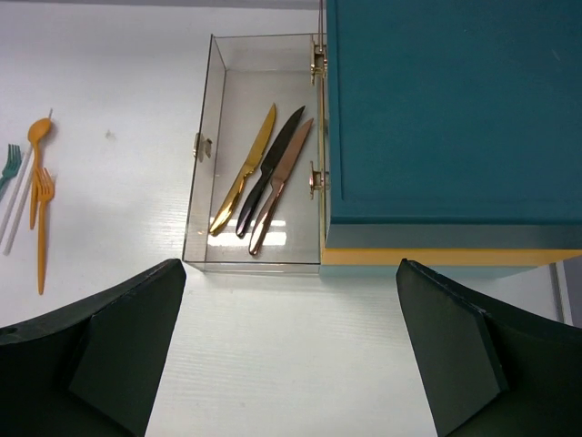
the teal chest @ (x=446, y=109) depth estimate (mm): 259
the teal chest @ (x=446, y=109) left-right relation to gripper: right
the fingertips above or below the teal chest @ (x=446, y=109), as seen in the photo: below
